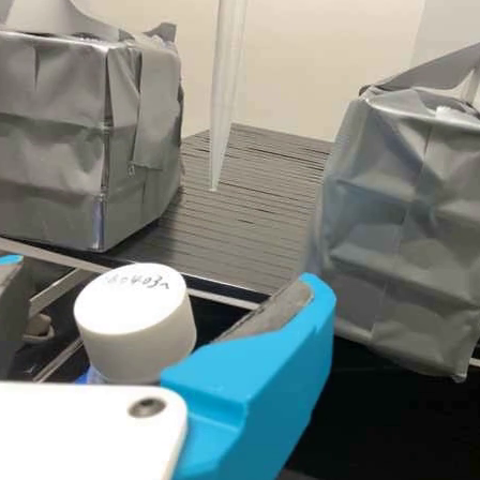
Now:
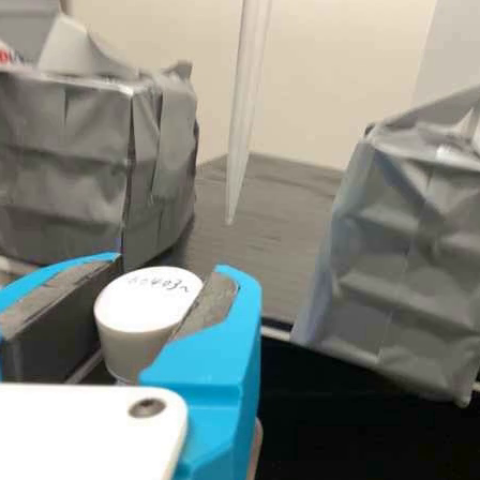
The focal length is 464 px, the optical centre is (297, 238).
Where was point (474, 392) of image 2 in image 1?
[470, 367]
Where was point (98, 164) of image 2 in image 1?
[72, 129]
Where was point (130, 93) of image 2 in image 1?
[104, 50]
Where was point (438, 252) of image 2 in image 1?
[435, 221]
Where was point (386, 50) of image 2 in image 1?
[382, 17]
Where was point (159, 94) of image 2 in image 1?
[137, 53]
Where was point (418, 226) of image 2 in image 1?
[414, 193]
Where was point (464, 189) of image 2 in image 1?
[464, 152]
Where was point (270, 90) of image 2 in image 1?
[262, 59]
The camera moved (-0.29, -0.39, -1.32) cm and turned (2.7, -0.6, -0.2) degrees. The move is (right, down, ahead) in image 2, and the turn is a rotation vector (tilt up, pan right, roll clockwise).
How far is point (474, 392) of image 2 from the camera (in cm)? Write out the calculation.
In image 1: (470, 367)
Lens distortion: small
Corrected for the turn = (470, 367) rotated by (-2.7, 0.6, 0.2) degrees = (478, 392)
Disparity in x = 478 - 474 = 4 px, too small to triangulate
Estimated depth ~ 26.1 cm
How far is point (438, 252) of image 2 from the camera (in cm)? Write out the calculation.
In image 1: (435, 221)
Lens distortion: small
Corrected for the turn = (435, 221) rotated by (-2.7, 0.6, 0.2) degrees = (440, 243)
Disparity in y = 243 - 252 = -9 px, too small to triangulate
Estimated depth ~ 21.1 cm
